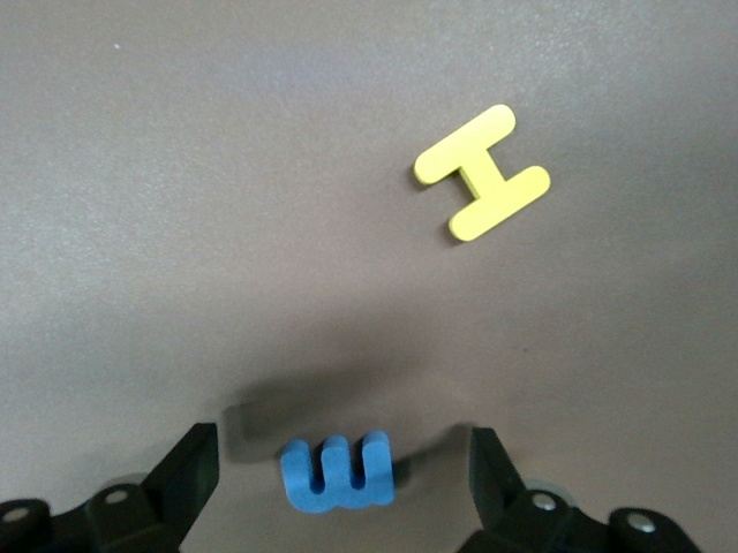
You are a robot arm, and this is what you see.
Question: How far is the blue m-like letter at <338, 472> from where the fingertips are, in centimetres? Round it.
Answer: 2 centimetres

